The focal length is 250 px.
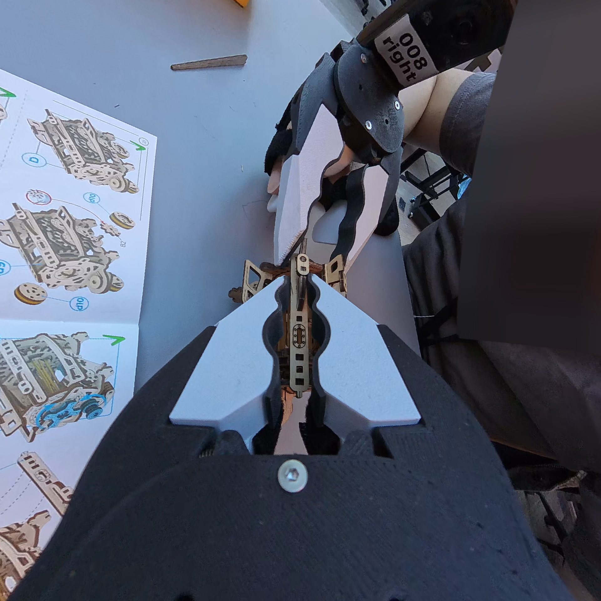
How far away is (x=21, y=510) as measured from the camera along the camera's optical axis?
111 mm

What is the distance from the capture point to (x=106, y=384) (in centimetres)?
13.6

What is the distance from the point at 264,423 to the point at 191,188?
0.651ft

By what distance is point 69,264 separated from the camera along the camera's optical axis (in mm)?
141

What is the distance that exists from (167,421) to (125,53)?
0.289 meters

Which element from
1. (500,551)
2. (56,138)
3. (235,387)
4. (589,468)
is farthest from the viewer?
(589,468)

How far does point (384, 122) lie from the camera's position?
18.3cm

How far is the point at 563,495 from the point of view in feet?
7.049

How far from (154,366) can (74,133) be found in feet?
0.528

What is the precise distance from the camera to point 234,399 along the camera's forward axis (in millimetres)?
69

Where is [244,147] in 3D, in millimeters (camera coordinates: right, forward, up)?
(-56, 255, 155)

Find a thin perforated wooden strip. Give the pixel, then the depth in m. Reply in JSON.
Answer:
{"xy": [298, 328], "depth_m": 0.136}

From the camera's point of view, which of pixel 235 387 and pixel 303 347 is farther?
pixel 303 347

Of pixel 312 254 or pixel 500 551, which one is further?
pixel 312 254

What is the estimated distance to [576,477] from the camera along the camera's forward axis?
0.363 metres

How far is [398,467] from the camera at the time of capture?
0.051m

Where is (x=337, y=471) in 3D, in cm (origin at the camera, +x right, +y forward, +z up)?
(0.8, 5.1, -3.4)

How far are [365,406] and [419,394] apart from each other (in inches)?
0.64
